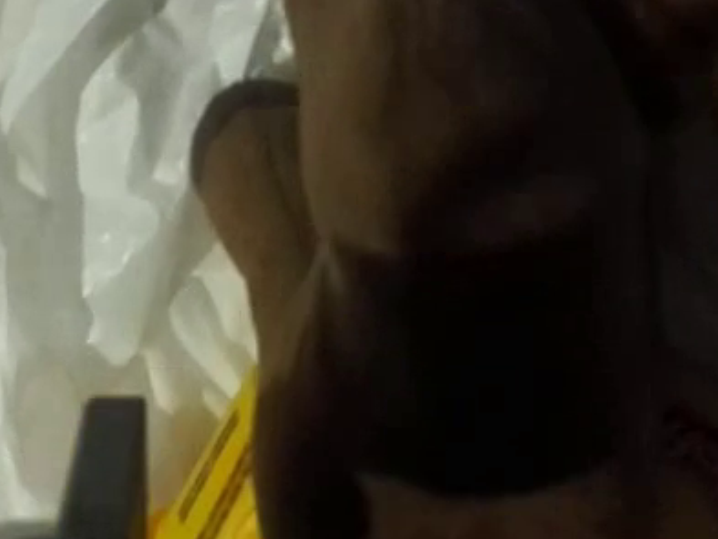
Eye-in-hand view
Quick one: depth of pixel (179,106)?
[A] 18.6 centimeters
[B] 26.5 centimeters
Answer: [B]
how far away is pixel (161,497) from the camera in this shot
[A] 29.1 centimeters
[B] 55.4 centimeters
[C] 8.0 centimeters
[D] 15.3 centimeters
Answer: [A]
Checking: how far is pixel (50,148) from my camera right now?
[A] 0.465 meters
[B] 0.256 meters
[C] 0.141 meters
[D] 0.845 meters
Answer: [B]
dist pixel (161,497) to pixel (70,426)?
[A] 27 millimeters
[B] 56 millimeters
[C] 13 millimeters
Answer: [A]
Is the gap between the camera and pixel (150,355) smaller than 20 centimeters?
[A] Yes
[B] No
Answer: [B]
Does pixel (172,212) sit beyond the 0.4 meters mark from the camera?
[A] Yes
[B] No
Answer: [B]
